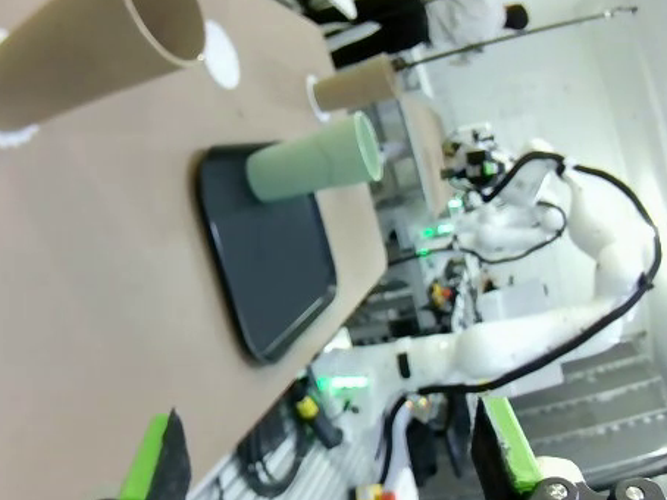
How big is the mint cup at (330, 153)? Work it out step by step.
True size ≈ 17.4 cm
Edges: (247, 170), (378, 144)
Apparent size = √((378 - 247)² + (170 - 144)²) = 134 px
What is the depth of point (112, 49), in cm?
27.5
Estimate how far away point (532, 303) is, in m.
2.672
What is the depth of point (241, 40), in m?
0.780
